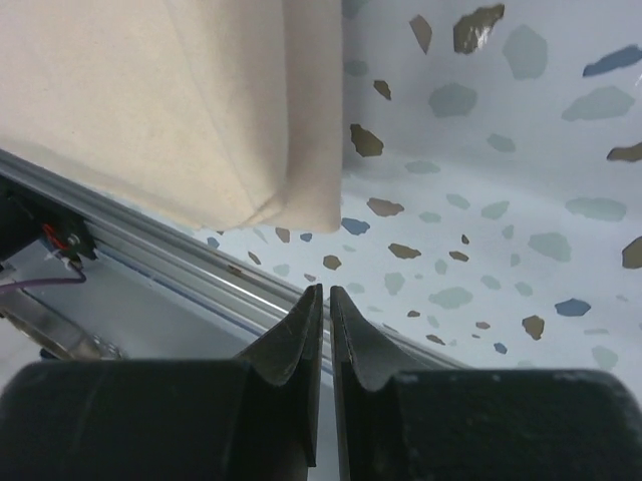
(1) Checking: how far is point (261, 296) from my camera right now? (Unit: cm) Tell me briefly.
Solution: Maybe 34.7 cm.
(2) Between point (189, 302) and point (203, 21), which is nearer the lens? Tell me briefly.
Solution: point (203, 21)
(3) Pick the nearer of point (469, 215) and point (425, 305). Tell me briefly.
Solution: Should be point (469, 215).
